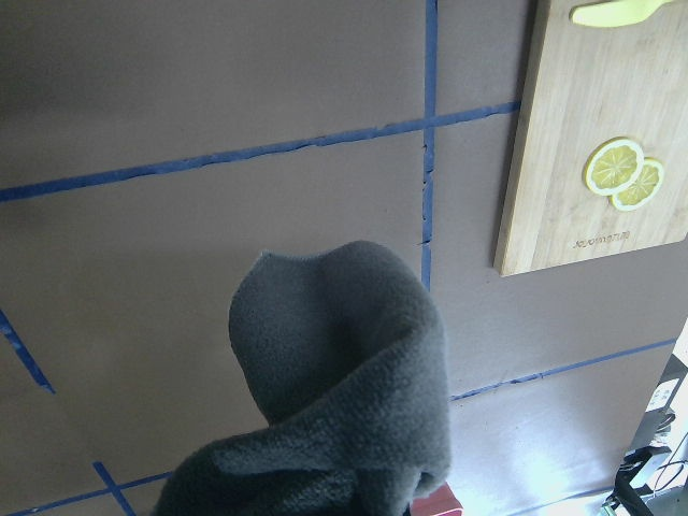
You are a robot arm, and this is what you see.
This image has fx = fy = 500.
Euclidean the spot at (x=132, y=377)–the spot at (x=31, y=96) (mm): 287
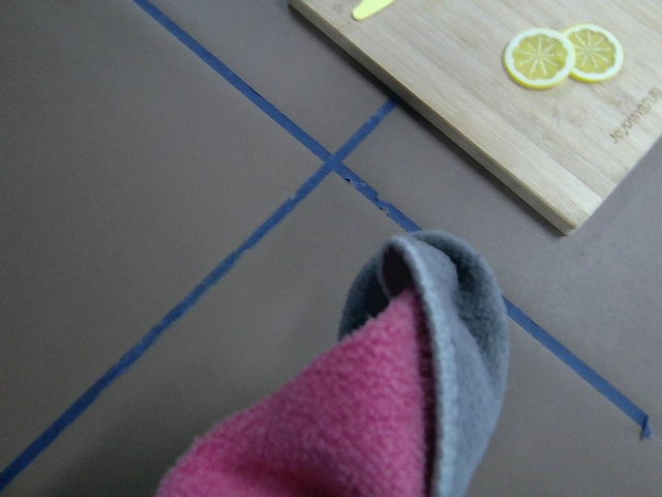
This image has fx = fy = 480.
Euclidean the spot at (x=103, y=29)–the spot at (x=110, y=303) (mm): 259
